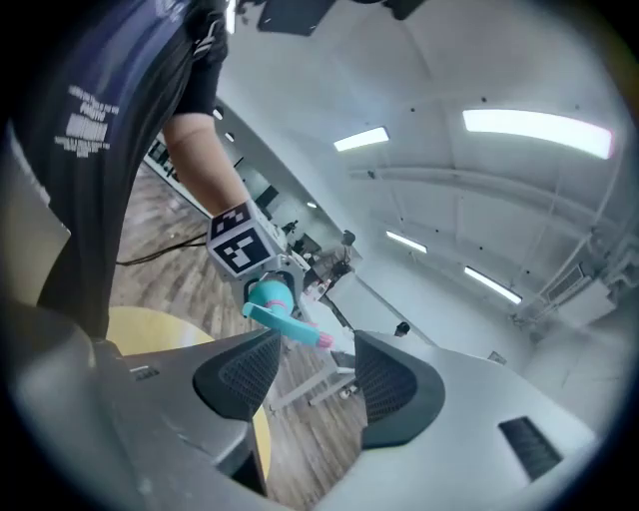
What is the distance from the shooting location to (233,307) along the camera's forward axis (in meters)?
1.769

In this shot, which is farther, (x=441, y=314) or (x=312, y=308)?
(x=441, y=314)

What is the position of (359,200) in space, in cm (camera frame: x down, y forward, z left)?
(-185.4, 488.0, -139.6)

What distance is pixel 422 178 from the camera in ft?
7.874

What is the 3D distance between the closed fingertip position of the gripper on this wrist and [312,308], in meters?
1.467

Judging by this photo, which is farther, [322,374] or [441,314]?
[441,314]

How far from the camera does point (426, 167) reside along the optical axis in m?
2.315

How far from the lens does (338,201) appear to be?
4638 mm

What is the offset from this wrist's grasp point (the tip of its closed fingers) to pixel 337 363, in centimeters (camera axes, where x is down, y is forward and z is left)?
(69.6, 78.6, -13.6)

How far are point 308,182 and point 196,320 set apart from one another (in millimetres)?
4051

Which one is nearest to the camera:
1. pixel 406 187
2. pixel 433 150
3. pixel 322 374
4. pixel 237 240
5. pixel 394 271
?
pixel 237 240

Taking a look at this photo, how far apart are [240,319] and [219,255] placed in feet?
6.325

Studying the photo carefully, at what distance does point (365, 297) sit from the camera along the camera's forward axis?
5.380 metres

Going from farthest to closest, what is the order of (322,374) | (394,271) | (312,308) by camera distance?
(394,271) → (312,308) → (322,374)

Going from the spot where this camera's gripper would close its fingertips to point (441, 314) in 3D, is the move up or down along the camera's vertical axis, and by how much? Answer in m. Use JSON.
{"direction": "down", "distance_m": 1.662}

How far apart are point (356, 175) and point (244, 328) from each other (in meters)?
4.649

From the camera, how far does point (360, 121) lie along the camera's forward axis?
2.604 m

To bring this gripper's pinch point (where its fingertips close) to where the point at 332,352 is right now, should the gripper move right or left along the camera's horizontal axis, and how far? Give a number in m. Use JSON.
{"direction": "right", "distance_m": 0.107}

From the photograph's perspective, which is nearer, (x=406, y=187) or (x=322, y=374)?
(x=322, y=374)

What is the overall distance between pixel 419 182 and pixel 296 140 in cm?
318.1

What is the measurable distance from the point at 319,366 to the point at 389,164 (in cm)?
430.1

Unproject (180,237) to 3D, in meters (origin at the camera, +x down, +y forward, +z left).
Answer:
(-0.273, 1.868, 2.184)

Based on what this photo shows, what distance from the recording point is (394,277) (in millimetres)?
5010

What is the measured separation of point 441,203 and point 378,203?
2.073 meters

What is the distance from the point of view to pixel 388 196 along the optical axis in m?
3.850

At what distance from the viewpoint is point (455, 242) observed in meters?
2.914

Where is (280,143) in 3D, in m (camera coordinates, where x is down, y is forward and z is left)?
(-2.881, 3.319, 1.008)
